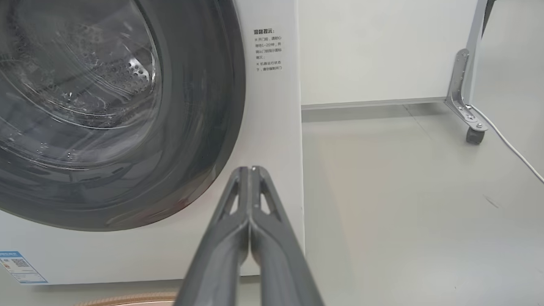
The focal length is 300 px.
Query: Please give distance of point (8,200) from point (202,173). Report lengths in mm. No need to be exact.
Result: Approximately 307 mm
Query: Distance, point (535,83) to point (458,265)? Report lengths in mm. No need to be exact.
Result: Approximately 1141 mm
Query: For this image, is point (501,247) less than 300 mm away from the camera?
Result: No
